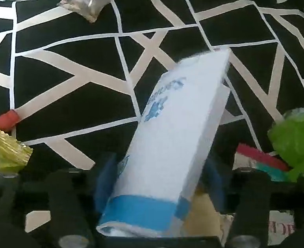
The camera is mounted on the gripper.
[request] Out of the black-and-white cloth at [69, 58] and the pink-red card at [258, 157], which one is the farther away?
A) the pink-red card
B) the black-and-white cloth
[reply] B
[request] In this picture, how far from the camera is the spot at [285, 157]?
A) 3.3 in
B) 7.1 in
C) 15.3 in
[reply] B
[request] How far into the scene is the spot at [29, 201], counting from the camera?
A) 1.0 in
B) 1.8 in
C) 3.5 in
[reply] C
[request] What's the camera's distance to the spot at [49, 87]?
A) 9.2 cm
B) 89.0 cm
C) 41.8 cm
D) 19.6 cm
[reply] D
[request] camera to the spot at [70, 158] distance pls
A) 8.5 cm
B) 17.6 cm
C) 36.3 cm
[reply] B
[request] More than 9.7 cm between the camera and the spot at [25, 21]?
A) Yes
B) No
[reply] A
